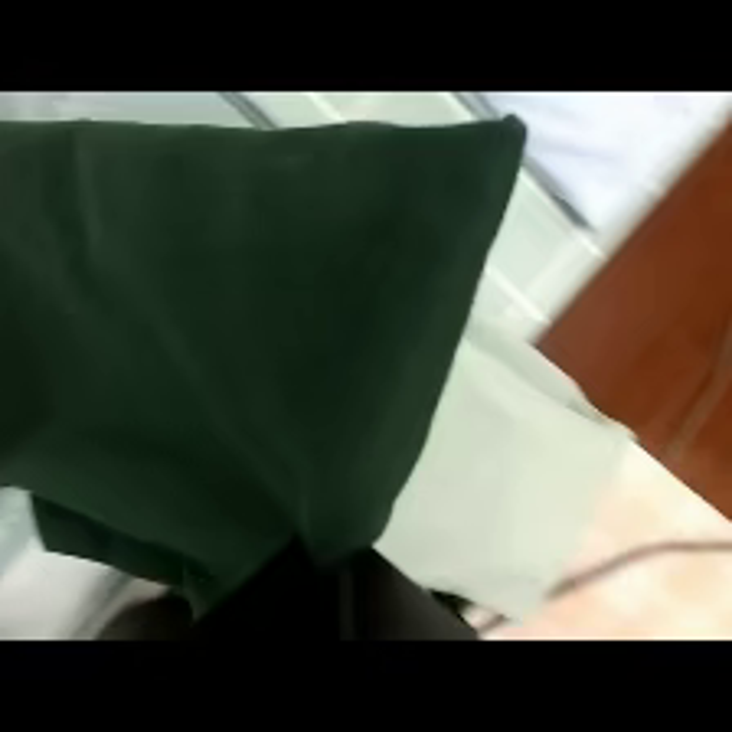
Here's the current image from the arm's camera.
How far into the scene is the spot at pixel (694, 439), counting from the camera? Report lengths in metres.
0.529
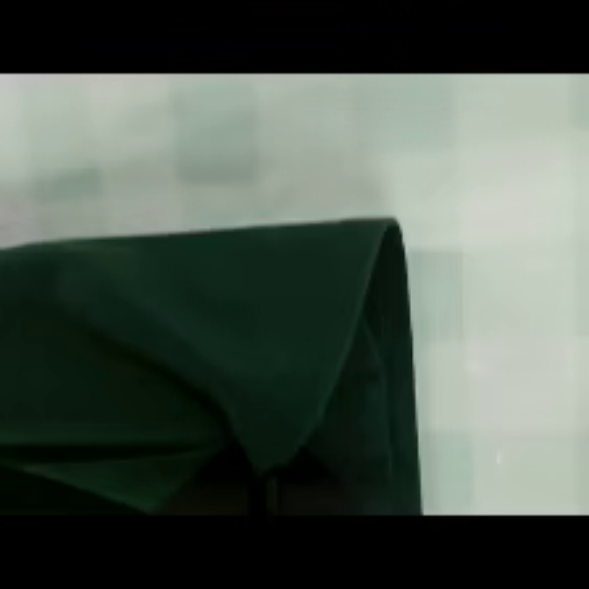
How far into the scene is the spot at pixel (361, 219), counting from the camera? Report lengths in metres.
0.252
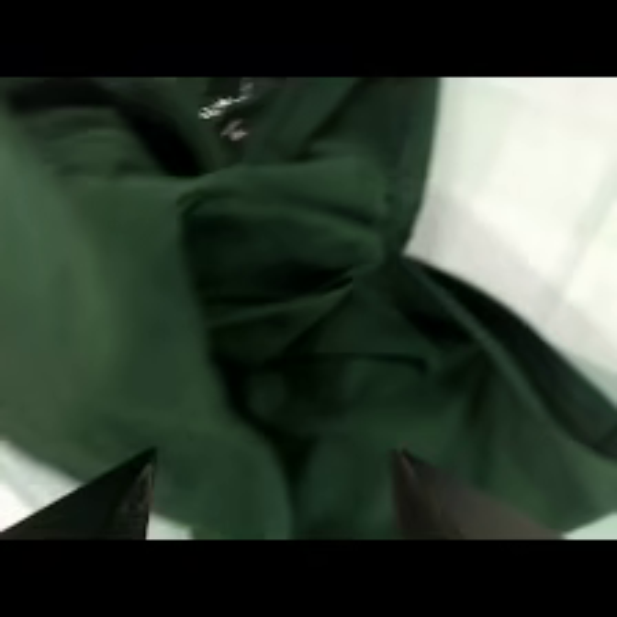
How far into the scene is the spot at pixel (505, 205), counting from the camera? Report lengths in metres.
0.242
